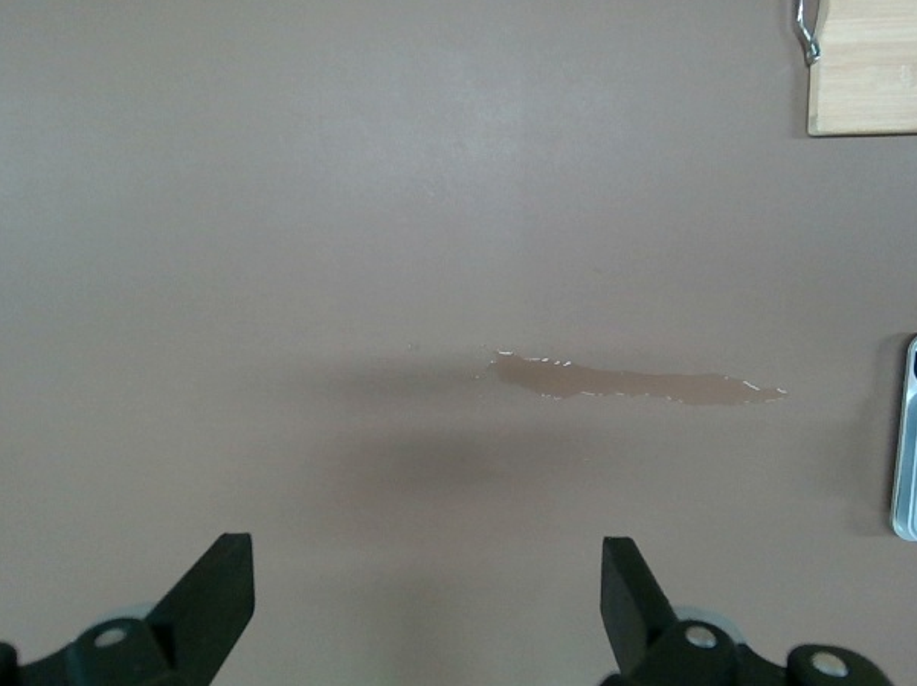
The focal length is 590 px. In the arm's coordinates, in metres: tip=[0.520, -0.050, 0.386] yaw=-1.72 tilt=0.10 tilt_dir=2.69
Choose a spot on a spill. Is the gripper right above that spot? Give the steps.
Spill: at (632, 384)
Where the gripper would land: (469, 314)
Error right in the image ≈ 0.153 m
Error up in the image ≈ -0.070 m
Image right, in the arm's axes = (cos(yaw), sin(yaw)) = (cos(-1.72), sin(-1.72)) = (-0.149, -0.989)
Image up, in the arm's axes = (-sin(yaw), cos(yaw)) = (0.989, -0.149)
Move = error right × image right + error up × image up = 0.153 × (-0.149, -0.989) + (-0.070) × (0.989, -0.149) = (-0.092, -0.141) m
New position = tip + move = (0.520, -0.050) + (-0.092, -0.141) = (0.428, -0.191) m
Distance to move = √((-0.092)² + (-0.141)²) = 0.168 m
Lined up (within 0.02 m)? 0.168 ≥ 0.02, so no
